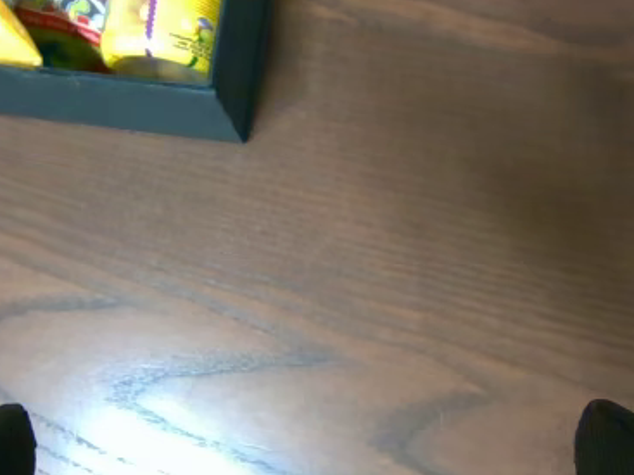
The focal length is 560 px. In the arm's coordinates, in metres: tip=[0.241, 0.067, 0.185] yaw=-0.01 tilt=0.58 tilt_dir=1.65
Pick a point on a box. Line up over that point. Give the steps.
Box: at (208, 111)
Spot straight below the gripper: (321, 367)
Gap right in the picture ≈ -0.049 m
Gap up in the picture ≈ 0.117 m
Picture right, in the arm's axes = (cos(yaw), sin(yaw)) = (cos(-0.01), sin(-0.01)) = (1.000, -0.010)
Picture up, in the arm's axes = (-sin(yaw), cos(yaw)) = (0.010, 1.000)
Move = gap right * picture right + gap up * picture up = -0.049 * (1.000, -0.010) + 0.117 * (0.010, 1.000) = (-0.048, 0.117) m
Target = tip + move = (0.241, 0.067) + (-0.048, 0.117) = (0.193, 0.184) m
Distance to move = sqrt((-0.048)^2 + 0.117^2) = 0.126 m
Lined up to begin with (within 0.02 m)? 0.126 >= 0.02, so no
